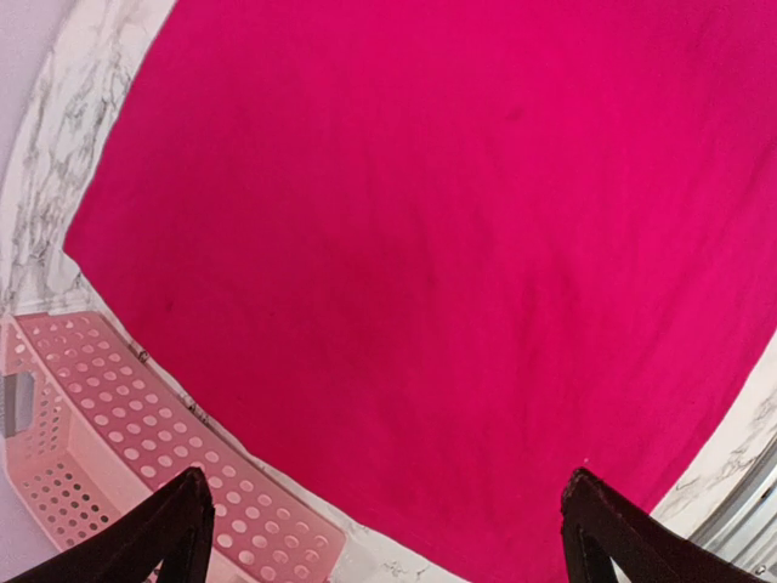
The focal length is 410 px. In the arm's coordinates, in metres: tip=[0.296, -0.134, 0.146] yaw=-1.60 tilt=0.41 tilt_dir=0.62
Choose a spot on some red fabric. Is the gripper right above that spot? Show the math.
Red fabric: at (449, 248)
Where the gripper would land: (448, 360)
Offset right in the picture ~ -0.001 m
Offset up in the picture ~ 0.059 m
Picture right, in the arm's axes = (cos(yaw), sin(yaw)) = (cos(-1.60), sin(-1.60)) = (-0.029, -1.000)
Picture up, in the arm's axes = (-sin(yaw), cos(yaw)) = (1.000, -0.029)
Move = offset right * picture right + offset up * picture up = -0.001 * (-0.029, -1.000) + 0.059 * (1.000, -0.029) = (0.059, -0.001) m
Target = tip + move = (0.296, -0.134) + (0.059, -0.001) = (0.355, -0.135) m
Distance to move = sqrt(0.059**2 + (-0.001)**2) = 0.059 m
Lined up (within 0.02 m)? 0.059 >= 0.02, so no
